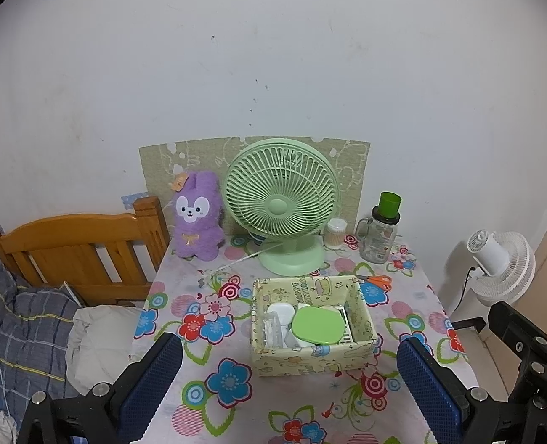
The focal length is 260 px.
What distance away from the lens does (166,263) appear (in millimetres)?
652

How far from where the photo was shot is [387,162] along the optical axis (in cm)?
65.1

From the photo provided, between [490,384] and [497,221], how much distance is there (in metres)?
0.947

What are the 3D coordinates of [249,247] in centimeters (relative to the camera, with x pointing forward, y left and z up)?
(70.4, 6.6, -7.0)

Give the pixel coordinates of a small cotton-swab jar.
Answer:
[334, 234]

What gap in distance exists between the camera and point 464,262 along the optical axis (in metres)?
0.858

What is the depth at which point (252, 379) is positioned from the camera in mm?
386

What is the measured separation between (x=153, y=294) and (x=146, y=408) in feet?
1.802

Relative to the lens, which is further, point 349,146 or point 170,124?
point 349,146

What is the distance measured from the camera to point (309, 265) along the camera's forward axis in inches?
24.59

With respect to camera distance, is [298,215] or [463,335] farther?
[463,335]

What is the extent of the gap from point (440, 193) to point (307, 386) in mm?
689

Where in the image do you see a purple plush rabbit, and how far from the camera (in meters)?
[195,216], 0.614 meters

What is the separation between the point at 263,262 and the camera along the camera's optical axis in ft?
2.120

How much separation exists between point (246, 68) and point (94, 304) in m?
1.019

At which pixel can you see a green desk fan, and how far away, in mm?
[283, 203], 456 mm

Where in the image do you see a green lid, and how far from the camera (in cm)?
[317, 325], 41.5 cm

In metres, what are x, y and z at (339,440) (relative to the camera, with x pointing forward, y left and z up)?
(0.285, -0.100, -0.335)

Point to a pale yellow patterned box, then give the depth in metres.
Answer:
(313, 355), 0.341 metres

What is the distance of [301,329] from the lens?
411mm

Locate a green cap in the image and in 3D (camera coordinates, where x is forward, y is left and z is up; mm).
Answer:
[389, 204], at (559, -269, 46)

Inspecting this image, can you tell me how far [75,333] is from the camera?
0.581 metres

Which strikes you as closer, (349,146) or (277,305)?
(277,305)
